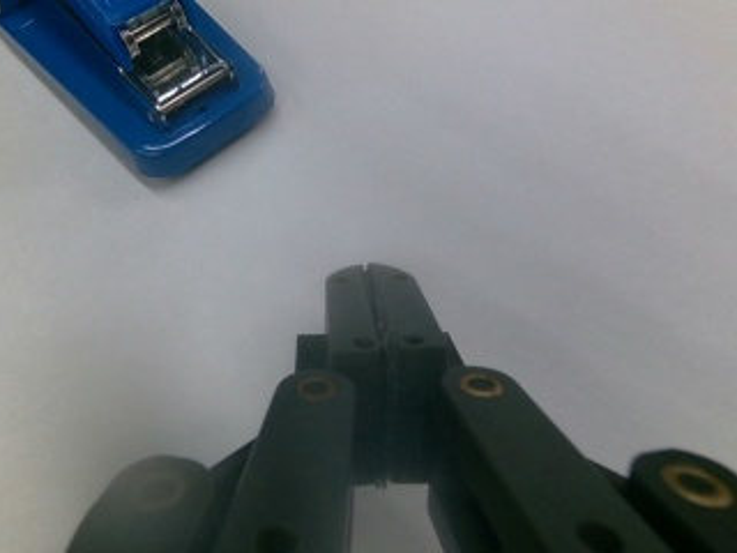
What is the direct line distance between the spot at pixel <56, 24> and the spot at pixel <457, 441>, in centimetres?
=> About 16.9 centimetres.
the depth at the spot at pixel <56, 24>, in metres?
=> About 0.147 metres.
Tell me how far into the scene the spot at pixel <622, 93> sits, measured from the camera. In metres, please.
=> About 0.169 metres.
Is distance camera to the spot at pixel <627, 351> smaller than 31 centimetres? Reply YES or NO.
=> YES.
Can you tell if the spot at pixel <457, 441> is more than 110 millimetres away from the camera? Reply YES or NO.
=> NO.
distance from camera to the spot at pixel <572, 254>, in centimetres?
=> About 14.6 centimetres.
